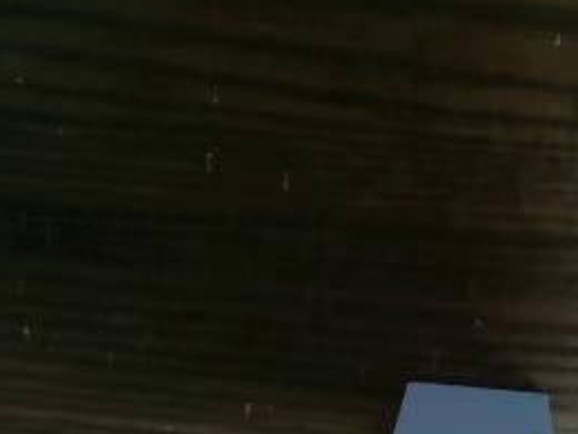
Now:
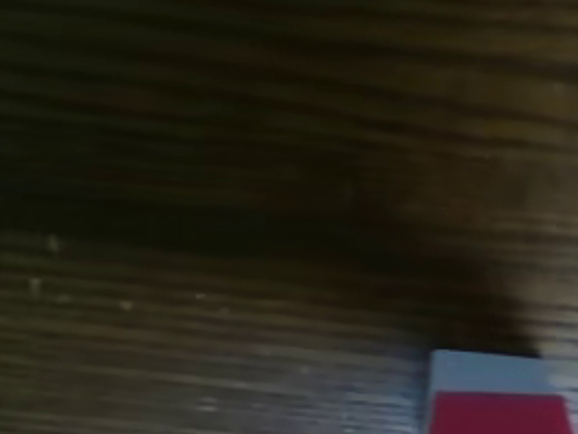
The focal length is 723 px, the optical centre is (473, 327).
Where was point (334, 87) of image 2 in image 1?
[267, 49]
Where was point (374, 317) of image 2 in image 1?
[331, 342]
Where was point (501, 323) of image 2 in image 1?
[490, 350]
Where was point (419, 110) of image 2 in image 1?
[377, 76]
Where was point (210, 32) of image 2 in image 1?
out of view
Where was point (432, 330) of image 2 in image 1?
[404, 359]
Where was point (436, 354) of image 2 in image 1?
[410, 388]
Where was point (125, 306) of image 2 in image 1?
[24, 332]
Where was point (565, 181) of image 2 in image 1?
[570, 165]
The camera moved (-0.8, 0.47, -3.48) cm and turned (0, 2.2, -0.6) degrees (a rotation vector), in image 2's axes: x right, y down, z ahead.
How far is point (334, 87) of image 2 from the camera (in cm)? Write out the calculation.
In image 1: (267, 49)
Lens distortion: small
Corrected for the turn = (267, 49) rotated by (0, -2.2, 0.6) degrees = (240, 43)
Parallax in x = 240 - 334 = -94 px
Pixels from centre = 240 - 473 = -233 px
Depth = (focal length * move right - pixels from centre * move ahead) / parallax = (723 * (-0.8) - (-233) * (-3.48)) / (-94) = (-578.4 - 810.84) / (-94) = -1389.24 / (-94) = 14.8 cm
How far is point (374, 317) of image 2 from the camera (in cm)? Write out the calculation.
In image 1: (331, 342)
Lens distortion: small
Corrected for the turn = (331, 342) rotated by (0, -2.2, 0.6) degrees = (302, 340)
Parallax in x = 302 - 374 = -72 px
Pixels from centre = 302 - 473 = -171 px
Depth = (focal length * move right - pixels from centre * move ahead) / parallax = (723 * (-0.8) - (-171) * (-3.48)) / (-72) = (-578.4 - 595.08) / (-72) = -1173.48 / (-72) = 16.3 cm
